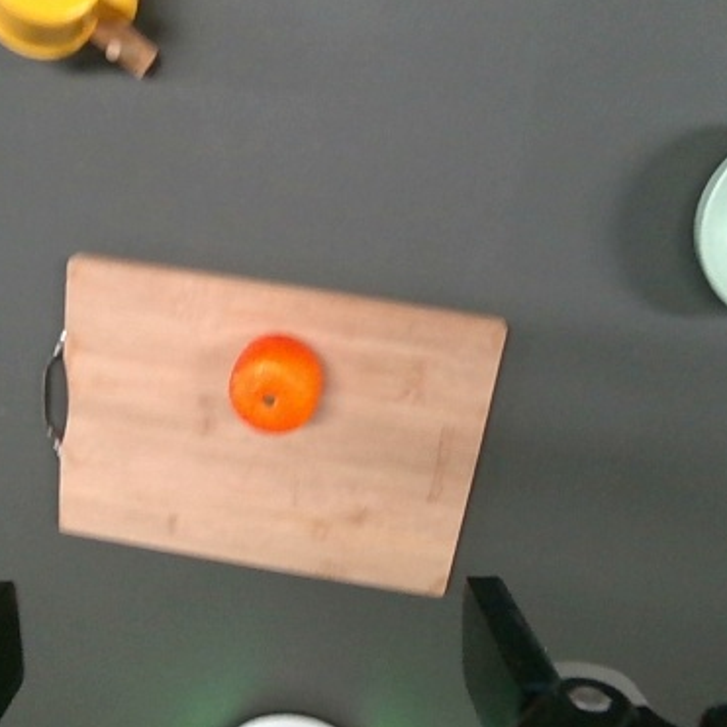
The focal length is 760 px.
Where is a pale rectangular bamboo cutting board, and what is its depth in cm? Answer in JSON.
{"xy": [353, 498], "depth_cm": 60.9}
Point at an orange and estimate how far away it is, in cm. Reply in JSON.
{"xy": [279, 377], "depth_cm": 52.6}
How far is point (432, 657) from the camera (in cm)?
66.1
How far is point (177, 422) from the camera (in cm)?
60.4
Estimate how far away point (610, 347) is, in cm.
56.5
